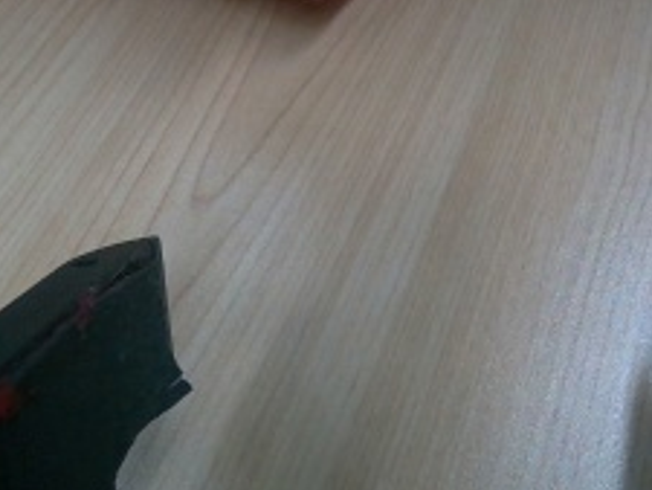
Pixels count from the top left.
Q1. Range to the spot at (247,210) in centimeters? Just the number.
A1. 13.2

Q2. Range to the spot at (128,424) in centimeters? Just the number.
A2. 8.6

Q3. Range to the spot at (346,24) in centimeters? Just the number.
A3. 15.4

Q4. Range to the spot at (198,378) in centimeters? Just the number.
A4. 11.7

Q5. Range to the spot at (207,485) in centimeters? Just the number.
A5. 10.8

